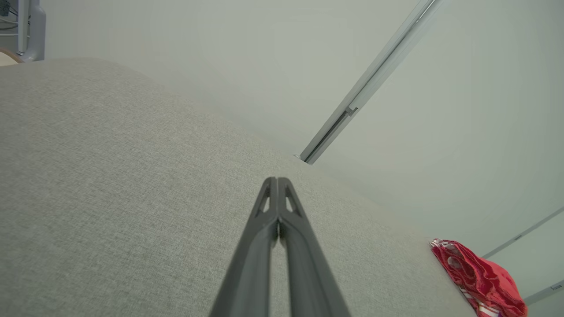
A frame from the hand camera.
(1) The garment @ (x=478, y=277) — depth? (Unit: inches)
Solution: 16 in.
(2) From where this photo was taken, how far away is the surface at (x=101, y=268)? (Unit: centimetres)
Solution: 15 cm.
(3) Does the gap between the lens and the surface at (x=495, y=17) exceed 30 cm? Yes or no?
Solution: Yes.
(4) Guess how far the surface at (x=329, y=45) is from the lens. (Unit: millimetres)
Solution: 658 mm.
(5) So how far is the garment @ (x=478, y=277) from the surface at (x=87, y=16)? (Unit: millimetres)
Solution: 1237 mm.
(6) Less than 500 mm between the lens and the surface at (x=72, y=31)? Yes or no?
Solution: No.
